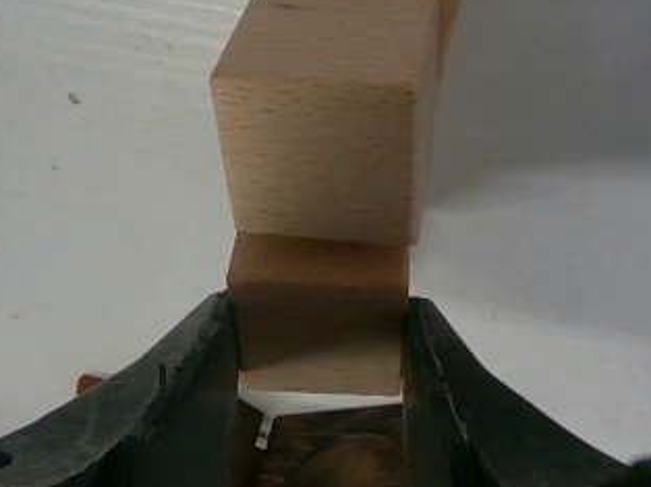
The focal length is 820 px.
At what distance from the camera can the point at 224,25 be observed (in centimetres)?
15.6

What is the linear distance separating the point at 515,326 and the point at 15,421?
176 millimetres

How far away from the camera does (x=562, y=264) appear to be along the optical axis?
183 millimetres

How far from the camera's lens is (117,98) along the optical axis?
0.174 metres

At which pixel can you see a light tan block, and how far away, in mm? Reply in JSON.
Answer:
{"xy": [318, 309], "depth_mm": 137}

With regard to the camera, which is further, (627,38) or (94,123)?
(94,123)

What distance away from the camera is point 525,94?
0.154 metres

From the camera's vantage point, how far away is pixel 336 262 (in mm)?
134

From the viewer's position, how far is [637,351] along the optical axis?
199mm

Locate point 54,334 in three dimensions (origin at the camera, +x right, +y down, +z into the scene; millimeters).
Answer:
(-78, 26, 239)

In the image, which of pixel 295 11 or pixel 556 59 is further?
pixel 556 59

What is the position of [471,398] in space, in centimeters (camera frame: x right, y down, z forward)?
(1.7, 1.8, 9.6)

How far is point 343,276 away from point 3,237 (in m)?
0.118

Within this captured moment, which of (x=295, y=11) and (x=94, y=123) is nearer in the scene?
(x=295, y=11)

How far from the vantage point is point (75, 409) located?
94 millimetres

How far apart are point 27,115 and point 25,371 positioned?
0.105 m

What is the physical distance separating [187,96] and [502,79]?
0.211ft

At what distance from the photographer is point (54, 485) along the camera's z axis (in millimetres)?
66
